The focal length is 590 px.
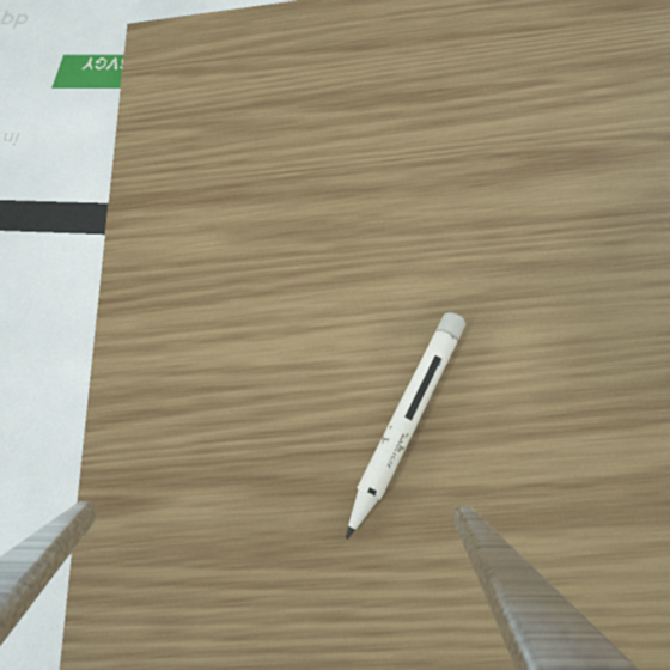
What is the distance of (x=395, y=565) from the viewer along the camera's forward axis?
190mm

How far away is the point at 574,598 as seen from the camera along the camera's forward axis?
18.1 centimetres

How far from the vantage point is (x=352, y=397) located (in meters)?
0.213

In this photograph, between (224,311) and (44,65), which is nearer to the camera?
(224,311)

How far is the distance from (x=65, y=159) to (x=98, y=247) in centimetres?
5.3

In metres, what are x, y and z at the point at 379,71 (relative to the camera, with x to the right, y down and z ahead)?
(0.021, -0.121, 0.269)

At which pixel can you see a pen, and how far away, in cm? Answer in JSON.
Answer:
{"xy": [406, 418], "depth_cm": 19.9}

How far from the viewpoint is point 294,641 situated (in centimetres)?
18.5

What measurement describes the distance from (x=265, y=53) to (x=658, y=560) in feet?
0.867

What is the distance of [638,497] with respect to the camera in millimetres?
190

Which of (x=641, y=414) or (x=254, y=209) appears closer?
(x=641, y=414)

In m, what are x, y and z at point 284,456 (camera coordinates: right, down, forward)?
(-0.018, 0.043, 0.207)

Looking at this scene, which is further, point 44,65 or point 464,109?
point 44,65

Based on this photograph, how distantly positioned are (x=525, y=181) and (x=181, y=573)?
7.76 inches

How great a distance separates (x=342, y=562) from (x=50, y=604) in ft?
0.326

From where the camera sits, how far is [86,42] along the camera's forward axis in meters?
0.297

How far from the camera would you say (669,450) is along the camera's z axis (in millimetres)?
195

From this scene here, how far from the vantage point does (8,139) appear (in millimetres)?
278
